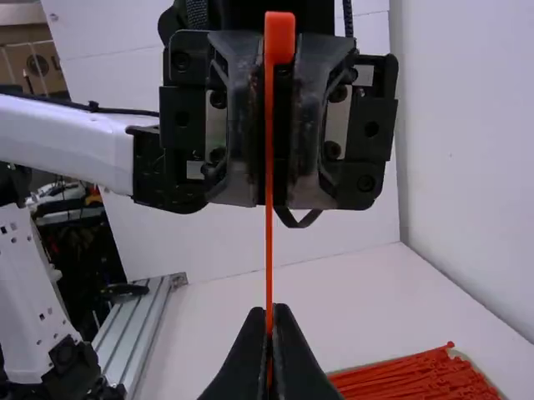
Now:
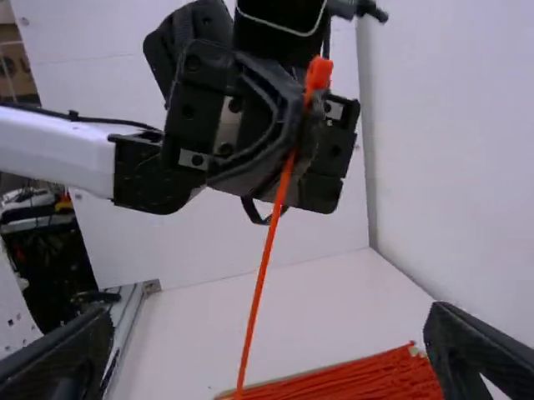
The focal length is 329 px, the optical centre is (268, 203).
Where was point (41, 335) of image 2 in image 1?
[72, 329]
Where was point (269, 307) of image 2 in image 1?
[296, 303]
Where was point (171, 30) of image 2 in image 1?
moved
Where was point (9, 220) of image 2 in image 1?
[44, 213]
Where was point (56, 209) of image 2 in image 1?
[86, 203]
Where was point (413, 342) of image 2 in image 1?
[451, 344]
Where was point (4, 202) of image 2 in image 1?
[39, 196]
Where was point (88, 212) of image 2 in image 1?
[116, 205]
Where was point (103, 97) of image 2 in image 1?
[130, 91]
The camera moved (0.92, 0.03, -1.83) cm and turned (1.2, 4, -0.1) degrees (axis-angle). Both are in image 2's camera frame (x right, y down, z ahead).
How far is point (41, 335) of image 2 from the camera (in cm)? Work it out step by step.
Match in image 1: (72, 329)
Lens distortion: small
Corrected for the turn = (72, 329) rotated by (-1.2, -4, 0.1) degrees = (37, 343)
Parallax in y = 343 - 335 = 8 px, too small to triangulate
Depth ≈ 39.3 cm
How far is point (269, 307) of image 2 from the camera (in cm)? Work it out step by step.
Match in image 1: (296, 303)
Lens distortion: small
Corrected for the turn = (296, 303) rotated by (-1.2, -4, 0.1) degrees = (273, 310)
Parallax in x = 273 - 269 = 4 px, too small to triangulate
Depth ≈ 75.5 cm
